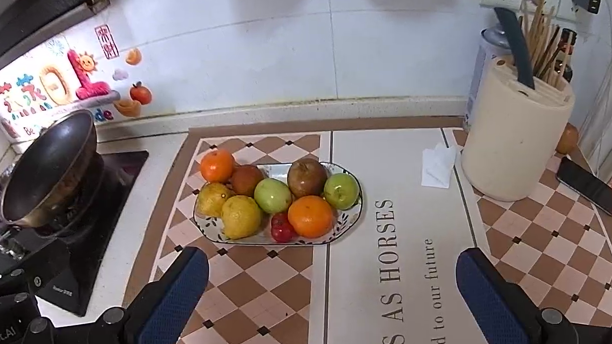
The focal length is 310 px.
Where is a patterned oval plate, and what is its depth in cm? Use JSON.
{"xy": [209, 225], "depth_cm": 46.2}
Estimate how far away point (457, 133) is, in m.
0.588
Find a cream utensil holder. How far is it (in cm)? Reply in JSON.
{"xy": [517, 124], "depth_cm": 36.8}
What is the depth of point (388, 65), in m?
0.555
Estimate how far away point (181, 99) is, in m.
0.608
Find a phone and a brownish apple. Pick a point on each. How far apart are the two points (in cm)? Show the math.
Phone: at (570, 173), depth: about 47.8 cm
Brownish apple: at (306, 175), depth: about 45.9 cm
Gap across the image: about 51.3 cm
Depth gap = 47.8 - 45.9 = 1.9 cm
Distance = sqrt(gap across the image^2 + depth gap^2) = sqrt(51.3^2 + 1.9^2) = 51.3 cm
